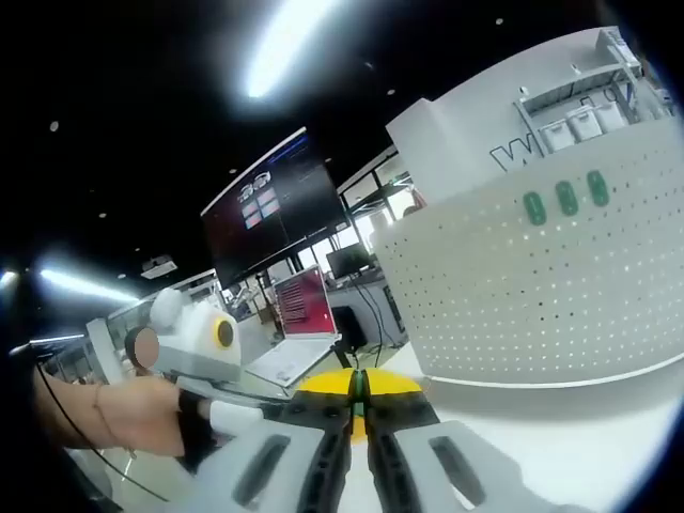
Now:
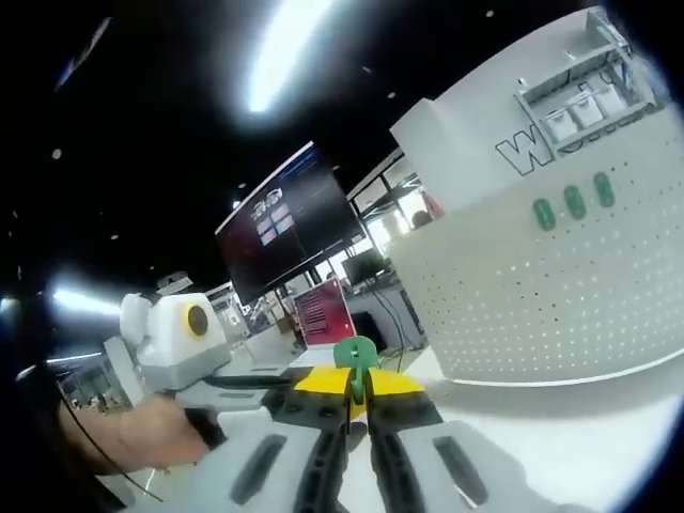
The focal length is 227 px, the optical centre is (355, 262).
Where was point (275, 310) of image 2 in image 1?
[257, 299]
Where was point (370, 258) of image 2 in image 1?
[355, 252]
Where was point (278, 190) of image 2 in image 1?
[266, 174]
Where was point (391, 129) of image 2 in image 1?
[387, 126]
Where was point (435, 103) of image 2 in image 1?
[434, 103]
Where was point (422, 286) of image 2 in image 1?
[404, 278]
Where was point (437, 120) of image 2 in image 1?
[434, 120]
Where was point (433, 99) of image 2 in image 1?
[432, 100]
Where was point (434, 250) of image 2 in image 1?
[419, 240]
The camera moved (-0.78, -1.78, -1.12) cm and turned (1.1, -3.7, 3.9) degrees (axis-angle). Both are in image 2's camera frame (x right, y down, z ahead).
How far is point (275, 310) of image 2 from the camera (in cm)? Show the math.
In image 1: (257, 299)
Lens distortion: too large to triangulate
Depth ≈ 469.3 cm
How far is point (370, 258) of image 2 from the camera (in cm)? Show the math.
In image 1: (355, 252)
Lens distortion: small
With the camera's turn undone = (355, 252) rotated by (-1.1, 3.7, -3.9) degrees = (369, 256)
Parallax in y = 256 - 258 = -2 px, too small to triangulate
Depth ≈ 303.6 cm
